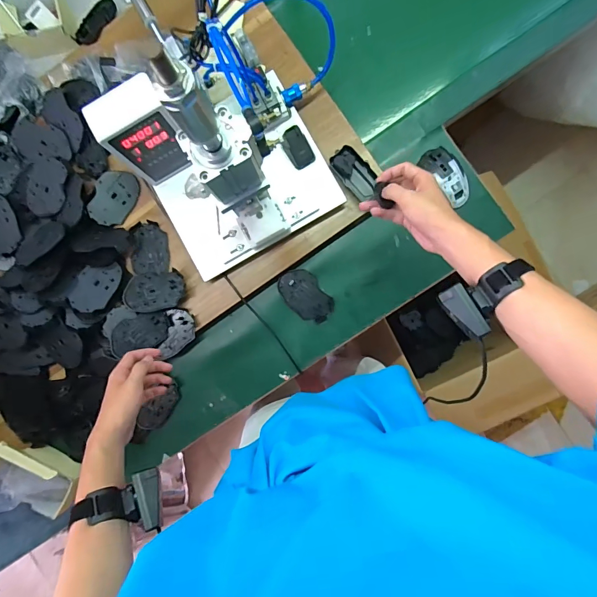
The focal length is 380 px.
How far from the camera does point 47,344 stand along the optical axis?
0.723 meters

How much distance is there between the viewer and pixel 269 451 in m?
0.469

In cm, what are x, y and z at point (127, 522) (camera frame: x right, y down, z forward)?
(-20.1, 26.3, 42.9)

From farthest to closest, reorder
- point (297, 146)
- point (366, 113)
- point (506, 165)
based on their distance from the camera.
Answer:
point (506, 165), point (366, 113), point (297, 146)

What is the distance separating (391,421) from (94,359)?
21.89 inches

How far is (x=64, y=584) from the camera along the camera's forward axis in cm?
36.7

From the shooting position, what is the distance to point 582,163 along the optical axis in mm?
1357

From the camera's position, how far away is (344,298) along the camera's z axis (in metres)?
0.743

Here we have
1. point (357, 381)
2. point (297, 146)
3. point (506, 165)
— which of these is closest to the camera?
point (357, 381)

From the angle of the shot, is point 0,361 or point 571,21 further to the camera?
point 571,21

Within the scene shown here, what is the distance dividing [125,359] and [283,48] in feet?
2.136

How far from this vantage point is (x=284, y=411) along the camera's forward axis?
21.01 inches

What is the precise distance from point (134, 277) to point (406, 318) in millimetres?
880

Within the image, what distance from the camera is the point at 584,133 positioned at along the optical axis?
4.347ft

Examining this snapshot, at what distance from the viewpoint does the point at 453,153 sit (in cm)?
72.3

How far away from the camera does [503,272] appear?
42.5cm

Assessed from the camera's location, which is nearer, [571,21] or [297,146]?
[297,146]

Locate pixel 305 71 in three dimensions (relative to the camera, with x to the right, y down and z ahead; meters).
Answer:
(0.013, -0.440, 0.762)

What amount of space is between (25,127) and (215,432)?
1190 millimetres

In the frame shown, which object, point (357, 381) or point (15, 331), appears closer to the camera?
point (357, 381)

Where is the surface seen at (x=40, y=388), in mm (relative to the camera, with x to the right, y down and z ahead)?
(-508, 178, 728)

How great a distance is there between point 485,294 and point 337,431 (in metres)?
0.235

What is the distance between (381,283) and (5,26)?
911mm
